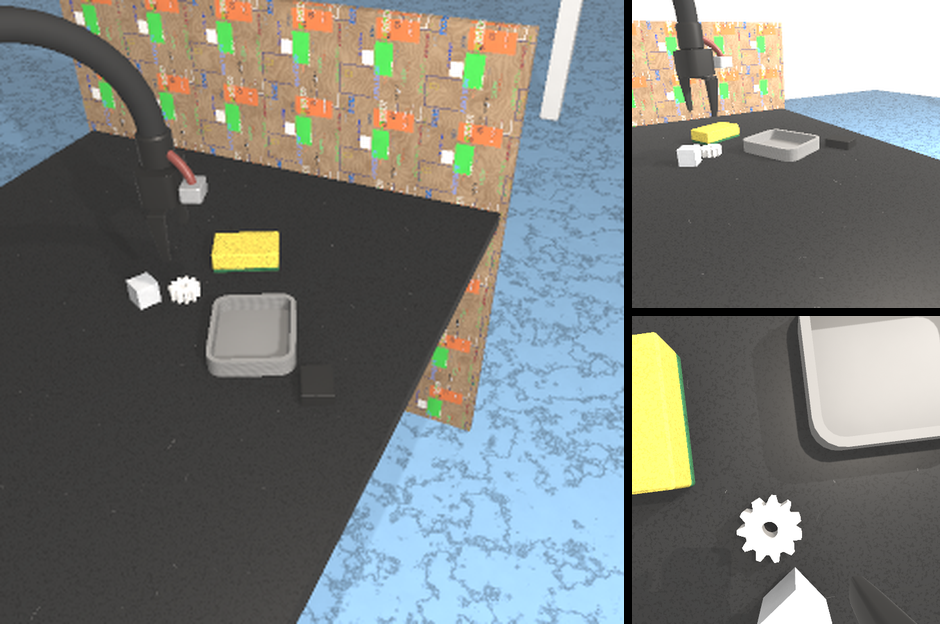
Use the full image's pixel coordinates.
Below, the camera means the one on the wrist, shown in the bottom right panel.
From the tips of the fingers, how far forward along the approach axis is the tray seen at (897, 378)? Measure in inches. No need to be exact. 4 in
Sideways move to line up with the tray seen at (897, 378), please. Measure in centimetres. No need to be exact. 12 cm right
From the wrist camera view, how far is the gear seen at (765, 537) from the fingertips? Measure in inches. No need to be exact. 3 in
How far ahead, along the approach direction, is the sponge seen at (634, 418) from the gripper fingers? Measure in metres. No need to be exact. 0.07 m
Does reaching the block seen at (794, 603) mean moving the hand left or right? right
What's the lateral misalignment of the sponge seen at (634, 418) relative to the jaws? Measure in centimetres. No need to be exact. 8 cm left
